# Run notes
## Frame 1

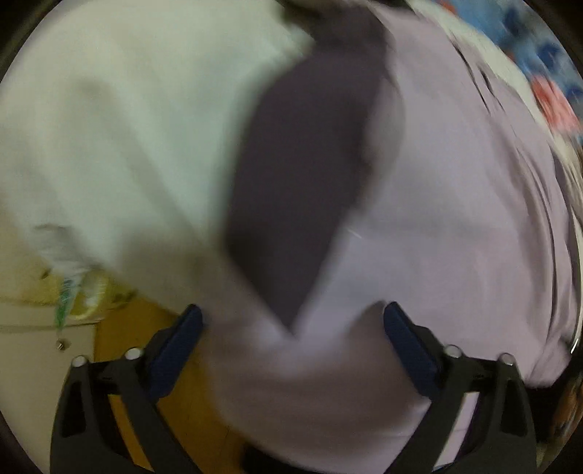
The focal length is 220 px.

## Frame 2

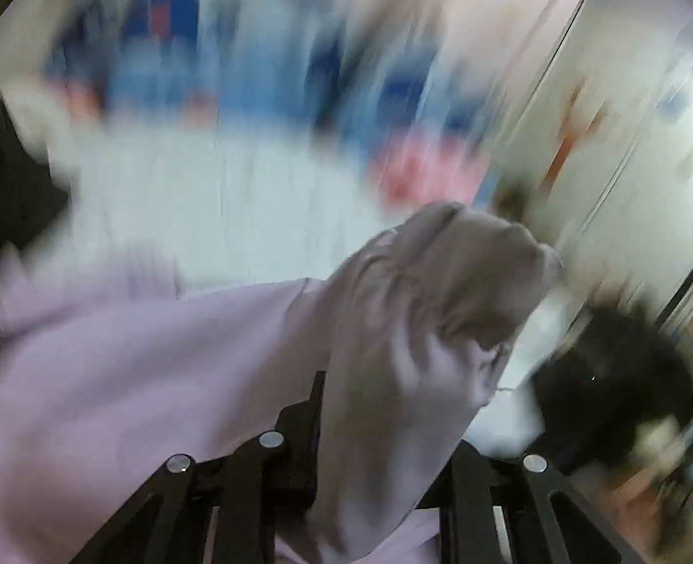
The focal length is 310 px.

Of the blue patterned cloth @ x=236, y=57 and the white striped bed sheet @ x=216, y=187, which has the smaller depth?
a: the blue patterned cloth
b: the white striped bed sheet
b: the white striped bed sheet
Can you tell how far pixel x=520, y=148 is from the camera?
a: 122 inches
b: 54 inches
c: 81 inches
b: 54 inches
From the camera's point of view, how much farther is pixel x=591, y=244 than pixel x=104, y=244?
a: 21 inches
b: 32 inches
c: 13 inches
b: 32 inches
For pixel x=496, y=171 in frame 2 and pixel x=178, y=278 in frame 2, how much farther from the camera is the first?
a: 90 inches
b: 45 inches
b: 45 inches
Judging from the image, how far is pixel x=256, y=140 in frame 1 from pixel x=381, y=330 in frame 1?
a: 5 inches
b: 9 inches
a: 5 inches
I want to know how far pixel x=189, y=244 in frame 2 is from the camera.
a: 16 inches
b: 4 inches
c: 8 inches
a: 16 inches
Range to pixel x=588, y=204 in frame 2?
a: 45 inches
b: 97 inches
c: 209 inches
a: 45 inches
